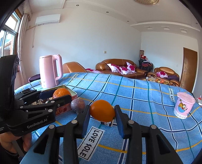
Question: Compare the smoother orange at 102,110 with the purple round fruit at 78,105: which one is closer to the camera?
Answer: The smoother orange

Question: the spot at pixel 159,66 vs the spot at pixel 105,127, which is further away
Answer: The spot at pixel 159,66

Question: Would the spot at pixel 135,95 be more than 20 inches from the camera in this shot? (Y/N)
Answer: N

Question: Please estimate how far the spot at pixel 73,138 lies from the purple round fruit at 78,105.
Answer: Roughly 7.1 inches

Question: How much more distant from the viewpoint is the spot at pixel 79,22 than the spot at pixel 73,138?
Answer: Roughly 69.5 inches

Question: distance from camera to the spot at pixel 150,63?
Answer: Roughly 129.4 inches

Question: What's the distance from my viewpoint to the spot at pixel 35,74?
Answer: Roughly 65.1 inches

